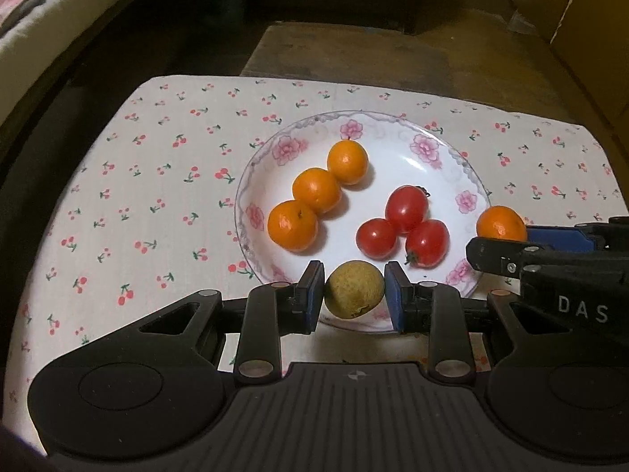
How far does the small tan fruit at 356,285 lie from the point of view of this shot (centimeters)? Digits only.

14.7

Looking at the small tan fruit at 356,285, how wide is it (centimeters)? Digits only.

3.0

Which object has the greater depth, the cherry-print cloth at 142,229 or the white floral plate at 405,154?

white floral plate

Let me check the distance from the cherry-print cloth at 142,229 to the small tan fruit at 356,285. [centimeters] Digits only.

18.9

